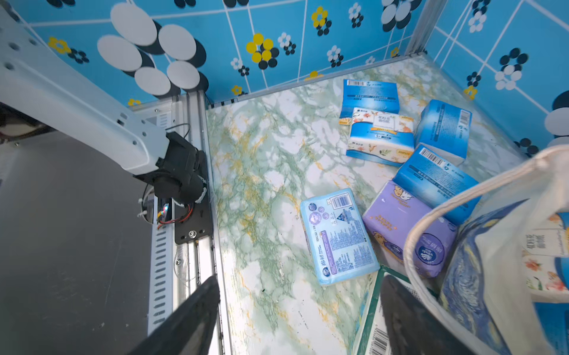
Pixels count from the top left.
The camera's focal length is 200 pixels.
Q: The spot at pixel 487,85 — depth? Answer in mm.
A: 526 millimeters
Q: Need the camera-distance difference: the spot at pixel 320,120 minus the spot at pixel 473,243. Answer in mm.
A: 314 millimeters
Q: Estimate depth: the spot at pixel 253,78. Answer in mm.
A: 597 millimeters
Q: I'd like the distance from the camera to the spot at pixel 109,207. Answer in mm.
A: 424 millimeters
Q: Quick one: depth of the spot at pixel 114,315? Answer in mm.
A: 334 millimeters
